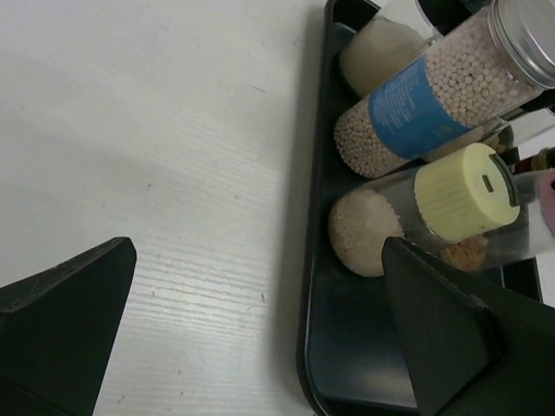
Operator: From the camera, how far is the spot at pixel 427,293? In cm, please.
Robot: The depth is 10.8 cm.
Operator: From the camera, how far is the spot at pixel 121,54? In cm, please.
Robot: The depth is 25.7 cm.
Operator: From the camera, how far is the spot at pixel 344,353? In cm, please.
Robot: The depth is 27.1 cm.
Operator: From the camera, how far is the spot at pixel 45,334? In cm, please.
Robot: The depth is 9.3 cm.
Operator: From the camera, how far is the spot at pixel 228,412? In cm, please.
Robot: The depth is 22.3 cm.
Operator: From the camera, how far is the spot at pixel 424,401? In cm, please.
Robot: The depth is 11.2 cm.
